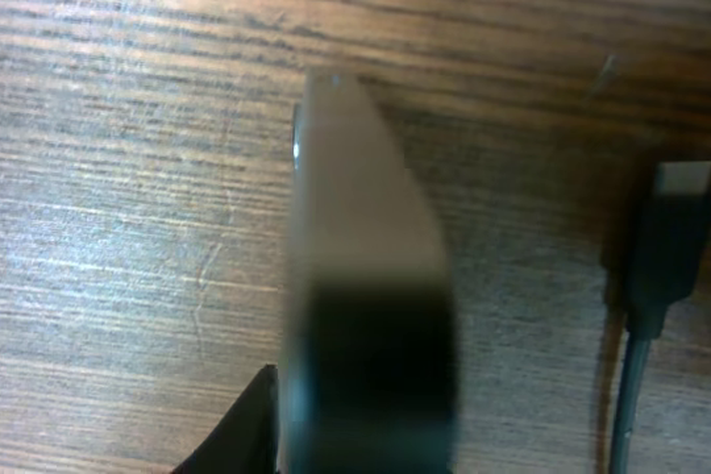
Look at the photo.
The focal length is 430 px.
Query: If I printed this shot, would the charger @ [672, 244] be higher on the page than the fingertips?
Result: Yes.
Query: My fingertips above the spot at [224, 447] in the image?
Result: Yes.
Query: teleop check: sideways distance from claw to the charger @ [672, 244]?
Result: 7.3 centimeters to the right.
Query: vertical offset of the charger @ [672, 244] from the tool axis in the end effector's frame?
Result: 3.3 centimeters up.
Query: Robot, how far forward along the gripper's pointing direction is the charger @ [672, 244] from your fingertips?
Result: 0.6 centimeters.
